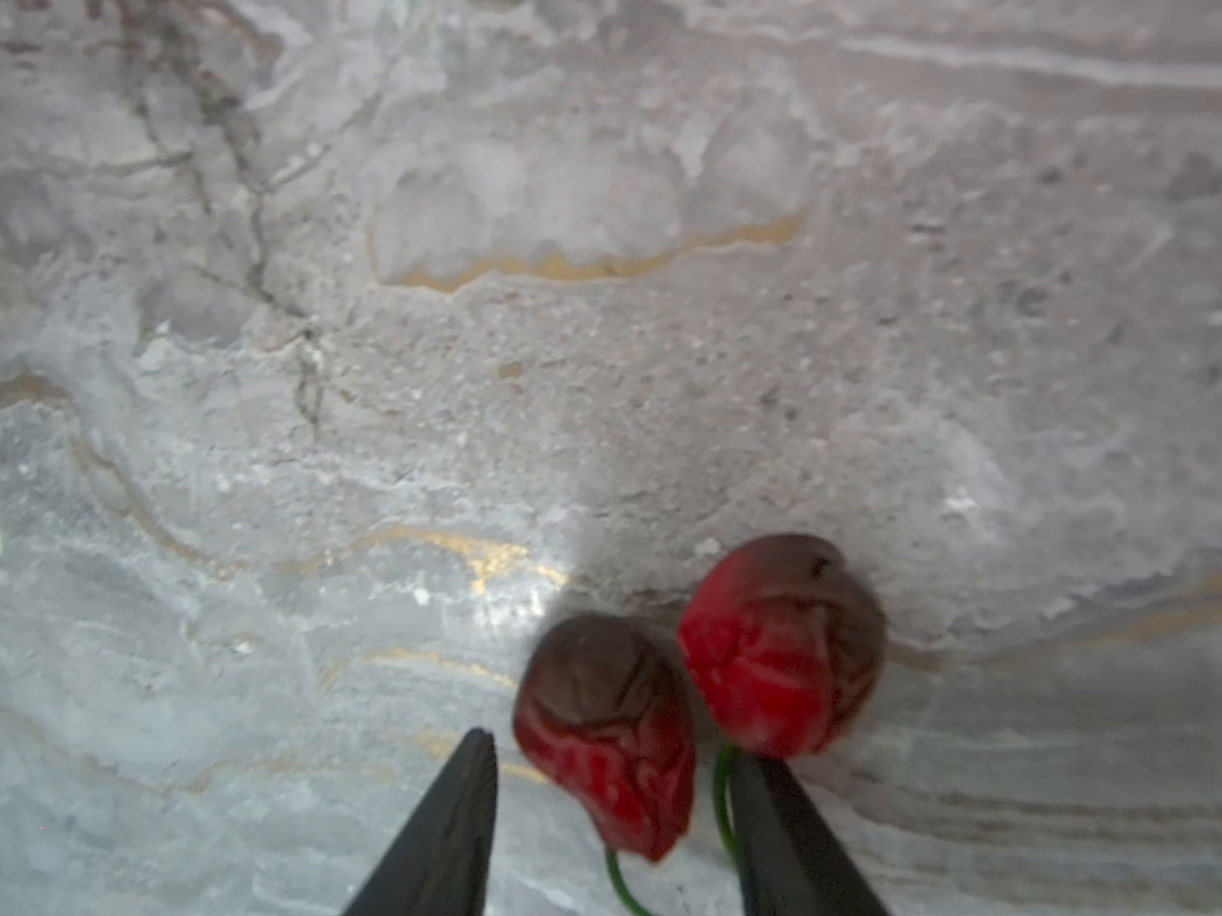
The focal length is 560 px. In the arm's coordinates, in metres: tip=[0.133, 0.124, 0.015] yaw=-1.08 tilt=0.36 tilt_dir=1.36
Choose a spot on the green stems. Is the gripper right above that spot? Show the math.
Green stems: pixel (720, 796)
Going straight down, the gripper lands at: (606, 757)
Gap right in the image ~ 0.019 m
Gap up in the image ~ -0.009 m
Image right, in the arm's axes = (cos(yaw), sin(yaw)) = (cos(-1.08), sin(-1.08)) = (0.471, -0.882)
Image up, in the arm's axes = (-sin(yaw), cos(yaw)) = (0.882, 0.471)
Move = gap right * image right + gap up * image up = 0.019 * (0.471, -0.882) + (-0.009) * (0.882, 0.471) = (0.001, -0.021) m
Goal = tip + move = (0.133, 0.124) + (0.001, -0.021) = (0.134, 0.103) m
Length of the move = sqrt(0.001**2 + (-0.021)**2) = 0.021 m
Lined up (within 0.02 m)? 0.021 >= 0.02, so no
